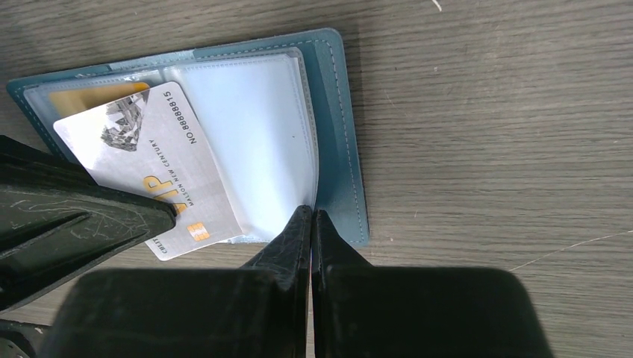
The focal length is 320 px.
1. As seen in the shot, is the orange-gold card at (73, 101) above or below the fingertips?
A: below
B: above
B: above
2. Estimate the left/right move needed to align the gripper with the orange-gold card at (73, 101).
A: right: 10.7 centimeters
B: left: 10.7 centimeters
B: left: 10.7 centimeters
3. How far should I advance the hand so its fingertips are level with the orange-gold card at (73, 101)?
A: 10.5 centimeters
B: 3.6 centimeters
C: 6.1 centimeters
B: 3.6 centimeters
